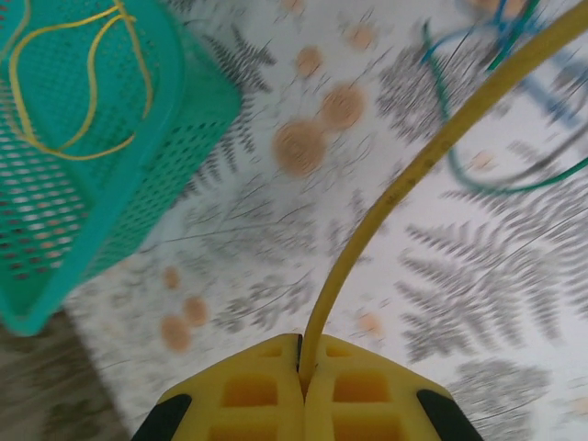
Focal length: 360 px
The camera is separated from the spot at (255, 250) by 11.0 inches.
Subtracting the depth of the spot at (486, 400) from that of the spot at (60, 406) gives 8.6 inches.
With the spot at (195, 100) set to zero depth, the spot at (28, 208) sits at 5.0 inches.
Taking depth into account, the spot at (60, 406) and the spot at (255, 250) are 14.3 inches apart.
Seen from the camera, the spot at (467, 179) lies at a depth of 8.0 inches.
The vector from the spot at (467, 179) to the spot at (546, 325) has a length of 3.6 inches.
